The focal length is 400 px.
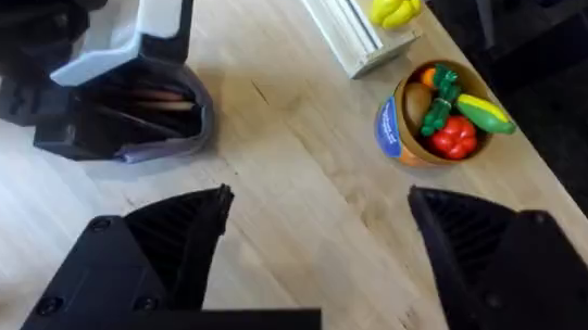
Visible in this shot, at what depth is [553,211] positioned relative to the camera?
0.628 metres

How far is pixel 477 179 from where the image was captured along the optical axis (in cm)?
60.1

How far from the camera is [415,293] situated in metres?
0.543

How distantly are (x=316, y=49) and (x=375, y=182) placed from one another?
20.9 cm

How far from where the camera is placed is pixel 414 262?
55.1 centimetres

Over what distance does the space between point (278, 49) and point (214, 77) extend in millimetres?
99

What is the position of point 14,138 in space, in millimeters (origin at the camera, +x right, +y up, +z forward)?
(-312, 30, 464)

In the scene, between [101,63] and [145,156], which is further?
[145,156]

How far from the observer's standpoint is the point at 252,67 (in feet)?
1.782

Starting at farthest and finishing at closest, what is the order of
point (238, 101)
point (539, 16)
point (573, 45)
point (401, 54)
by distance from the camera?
1. point (539, 16)
2. point (573, 45)
3. point (401, 54)
4. point (238, 101)

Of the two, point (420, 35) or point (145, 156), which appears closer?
point (145, 156)

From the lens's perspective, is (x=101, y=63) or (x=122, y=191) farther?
(x=122, y=191)

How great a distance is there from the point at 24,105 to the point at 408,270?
47.3cm

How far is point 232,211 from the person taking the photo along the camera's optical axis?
506 millimetres

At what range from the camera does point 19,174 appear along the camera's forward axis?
460mm

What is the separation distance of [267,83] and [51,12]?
0.303 meters

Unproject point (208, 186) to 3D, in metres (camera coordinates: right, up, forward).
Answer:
(-0.106, -0.026, 0.504)

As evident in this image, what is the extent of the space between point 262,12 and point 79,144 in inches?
12.42

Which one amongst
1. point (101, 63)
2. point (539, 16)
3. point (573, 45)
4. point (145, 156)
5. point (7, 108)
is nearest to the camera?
point (101, 63)

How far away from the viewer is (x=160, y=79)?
46.9 cm

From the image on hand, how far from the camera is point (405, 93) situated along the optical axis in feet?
1.595

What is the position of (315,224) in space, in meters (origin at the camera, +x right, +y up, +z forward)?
(0.029, -0.079, 0.527)

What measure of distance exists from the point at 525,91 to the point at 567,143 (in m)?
0.306
